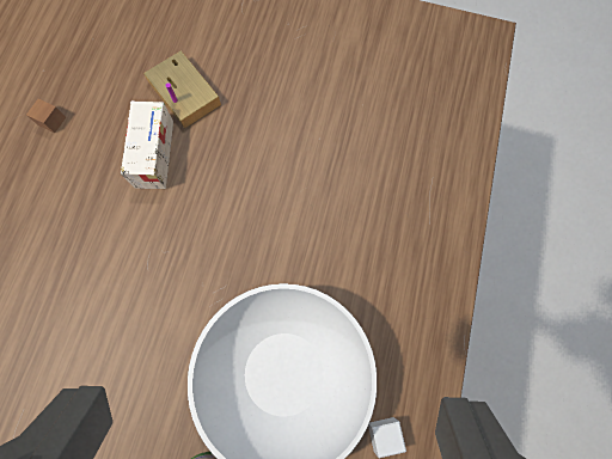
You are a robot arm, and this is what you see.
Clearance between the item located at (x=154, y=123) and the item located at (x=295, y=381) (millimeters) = 165
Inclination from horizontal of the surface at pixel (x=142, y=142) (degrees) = 0
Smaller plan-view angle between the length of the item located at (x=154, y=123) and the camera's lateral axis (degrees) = 89
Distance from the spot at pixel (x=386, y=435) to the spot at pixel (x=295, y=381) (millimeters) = 102
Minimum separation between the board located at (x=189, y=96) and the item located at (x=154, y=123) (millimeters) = 6
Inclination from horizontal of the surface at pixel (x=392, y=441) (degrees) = 0
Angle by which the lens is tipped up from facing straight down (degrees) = 16
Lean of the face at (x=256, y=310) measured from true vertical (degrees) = 35
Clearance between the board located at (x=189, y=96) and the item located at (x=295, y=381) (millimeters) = 230
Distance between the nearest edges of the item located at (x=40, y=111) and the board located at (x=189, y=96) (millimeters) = 107
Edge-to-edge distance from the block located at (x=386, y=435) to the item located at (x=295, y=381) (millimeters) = 23
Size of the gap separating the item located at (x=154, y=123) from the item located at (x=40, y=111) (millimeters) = 95
